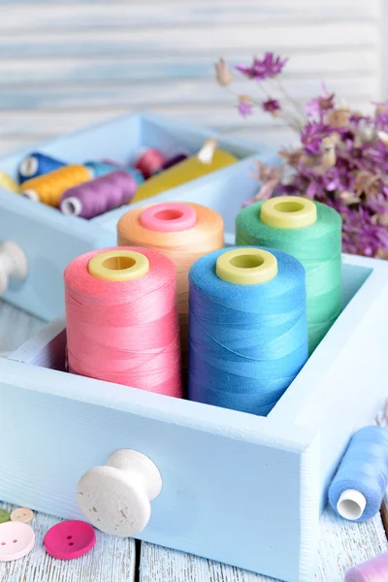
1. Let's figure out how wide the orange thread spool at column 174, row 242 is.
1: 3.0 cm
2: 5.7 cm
2
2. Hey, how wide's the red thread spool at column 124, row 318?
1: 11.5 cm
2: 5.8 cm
2
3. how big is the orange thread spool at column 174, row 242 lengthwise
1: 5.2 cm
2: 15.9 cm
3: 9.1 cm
3
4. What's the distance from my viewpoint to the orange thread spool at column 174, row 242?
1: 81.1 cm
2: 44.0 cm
1
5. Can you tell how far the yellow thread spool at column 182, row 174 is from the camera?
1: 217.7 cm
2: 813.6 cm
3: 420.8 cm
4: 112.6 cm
4
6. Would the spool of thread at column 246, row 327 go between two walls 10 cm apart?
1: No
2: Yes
2
